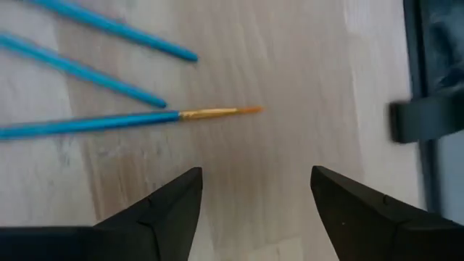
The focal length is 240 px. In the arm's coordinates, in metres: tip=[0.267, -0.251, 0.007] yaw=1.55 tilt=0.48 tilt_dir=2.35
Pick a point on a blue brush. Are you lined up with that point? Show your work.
Blue brush: at (75, 11)
Going straight down, the gripper lands at: (246, 170)
Offset right in the picture ≈ -0.074 m
Offset up in the picture ≈ 0.067 m
Picture right, in the arm's axes = (cos(yaw), sin(yaw)) = (cos(1.55), sin(1.55)) = (0.021, 1.000)
Picture up, in the arm's axes = (-sin(yaw), cos(yaw)) = (-1.000, 0.021)
Move = offset right · picture right + offset up · picture up = -0.074 · (0.021, 1.000) + 0.067 · (-1.000, 0.021) = (-0.069, -0.073) m
Goal = tip + move = (0.267, -0.251) + (-0.069, -0.073) = (0.198, -0.324) m
Length of the move = √((-0.069)² + (-0.073)²) = 0.100 m
Lined up (within 0.02 m)? 0.100 ≥ 0.02, so no
